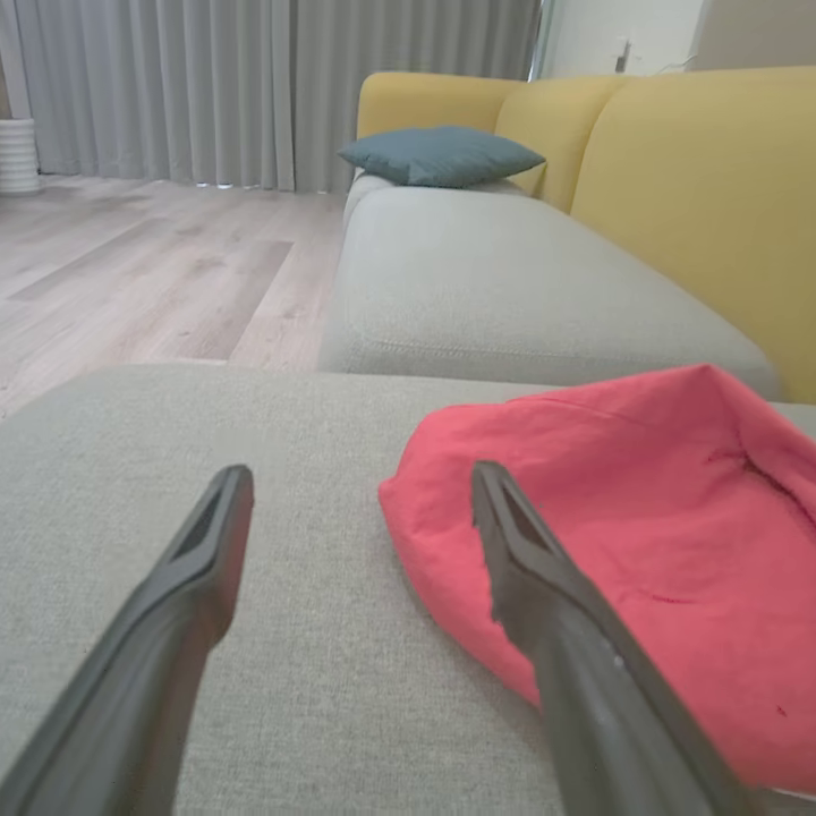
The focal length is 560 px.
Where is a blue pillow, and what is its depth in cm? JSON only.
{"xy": [426, 156], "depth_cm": 157.7}
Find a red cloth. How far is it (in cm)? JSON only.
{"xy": [763, 576], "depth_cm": 21.9}
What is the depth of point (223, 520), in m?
0.09
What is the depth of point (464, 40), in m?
3.12
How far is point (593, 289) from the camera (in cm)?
74.2
